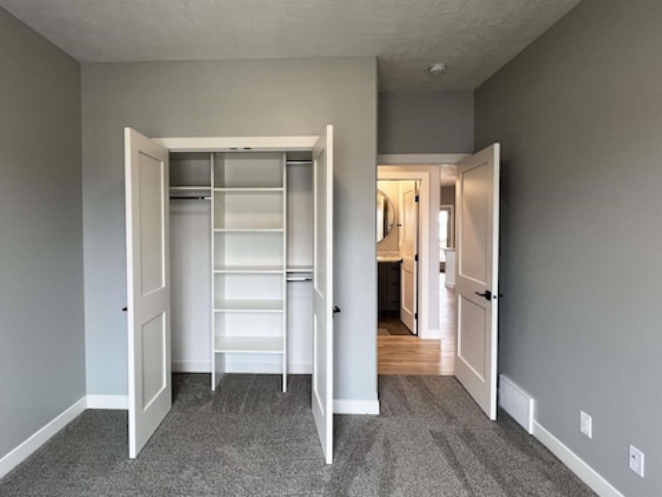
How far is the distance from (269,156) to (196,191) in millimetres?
728

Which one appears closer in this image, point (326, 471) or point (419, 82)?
point (326, 471)

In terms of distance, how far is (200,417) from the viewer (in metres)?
2.63

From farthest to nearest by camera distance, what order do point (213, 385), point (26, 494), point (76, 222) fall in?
point (213, 385)
point (76, 222)
point (26, 494)

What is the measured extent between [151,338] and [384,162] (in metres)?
2.52

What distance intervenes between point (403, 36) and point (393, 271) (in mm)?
3940

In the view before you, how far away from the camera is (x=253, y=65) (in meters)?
2.63

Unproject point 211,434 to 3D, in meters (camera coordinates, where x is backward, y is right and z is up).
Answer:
(-2.44, -0.82, -1.25)

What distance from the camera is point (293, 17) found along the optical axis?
2110 mm

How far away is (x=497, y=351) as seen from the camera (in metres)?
2.90

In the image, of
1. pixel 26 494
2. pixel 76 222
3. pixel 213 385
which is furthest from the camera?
pixel 213 385

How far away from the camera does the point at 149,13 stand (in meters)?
1.97

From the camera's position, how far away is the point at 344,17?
2137 mm

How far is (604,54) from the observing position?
6.58 feet

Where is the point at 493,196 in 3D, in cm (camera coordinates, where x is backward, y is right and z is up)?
(-276, 115, 38)

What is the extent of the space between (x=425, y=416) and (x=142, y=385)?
2.01 metres

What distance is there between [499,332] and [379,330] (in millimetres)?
2210

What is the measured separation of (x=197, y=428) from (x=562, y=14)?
3.49 metres

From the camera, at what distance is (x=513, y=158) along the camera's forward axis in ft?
9.45

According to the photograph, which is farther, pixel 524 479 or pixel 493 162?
pixel 493 162

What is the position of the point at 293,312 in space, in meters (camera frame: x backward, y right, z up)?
(-3.33, -0.36, -0.58)

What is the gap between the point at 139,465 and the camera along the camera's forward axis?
2.09 metres

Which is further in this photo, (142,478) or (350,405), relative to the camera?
(350,405)
